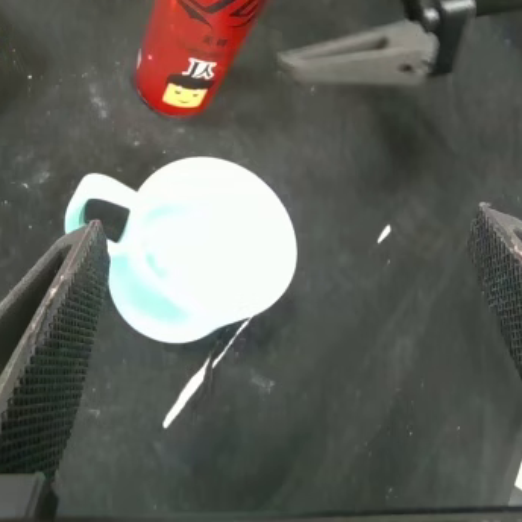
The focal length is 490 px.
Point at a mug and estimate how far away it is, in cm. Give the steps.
Pixel: (198, 249)
Opposite edges: (148, 178), (242, 320)
Size in the image = sqrt((242 - 148)^2 + (320 - 178)^2) = 170 px
True size: about 7.5 cm
Depth = focal length * true size / size in the image = 490 * 7.5 / 170 = 21.6 cm
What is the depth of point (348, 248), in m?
0.375
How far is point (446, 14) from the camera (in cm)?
23.4
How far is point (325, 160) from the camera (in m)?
0.396
